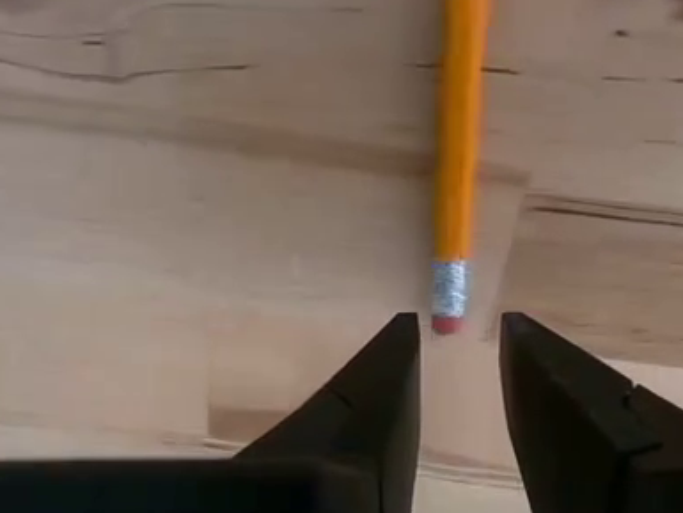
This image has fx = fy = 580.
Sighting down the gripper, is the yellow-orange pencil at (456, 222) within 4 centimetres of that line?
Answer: yes
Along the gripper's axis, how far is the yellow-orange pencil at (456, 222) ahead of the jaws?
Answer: 1.1 centimetres
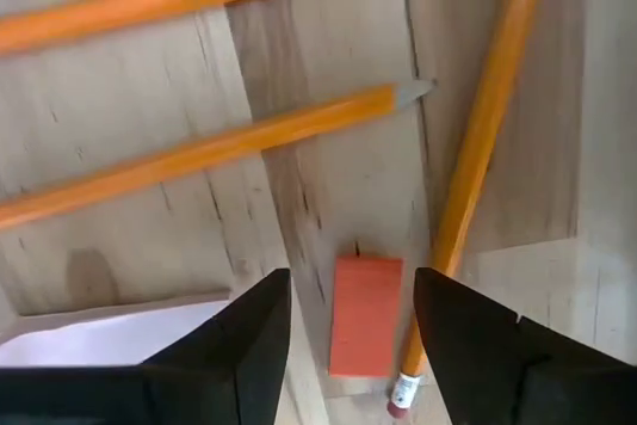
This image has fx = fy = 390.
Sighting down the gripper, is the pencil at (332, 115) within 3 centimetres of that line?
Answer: no
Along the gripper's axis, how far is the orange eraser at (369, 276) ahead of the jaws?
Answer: 0.9 centimetres
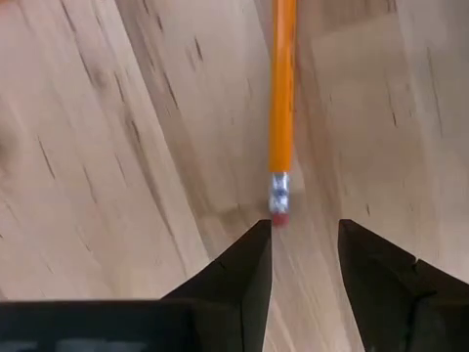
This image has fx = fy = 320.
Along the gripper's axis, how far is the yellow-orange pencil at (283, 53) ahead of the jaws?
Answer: 1.3 centimetres
